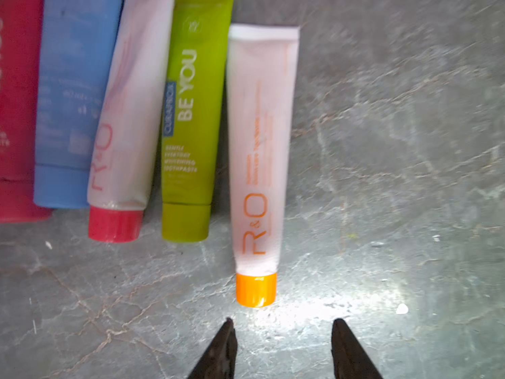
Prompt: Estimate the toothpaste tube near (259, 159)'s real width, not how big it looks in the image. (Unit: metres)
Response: roughly 0.039 metres

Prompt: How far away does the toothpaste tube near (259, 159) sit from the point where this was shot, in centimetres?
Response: roughly 14.8 centimetres

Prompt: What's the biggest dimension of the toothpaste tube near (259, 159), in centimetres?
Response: roughly 17.5 centimetres

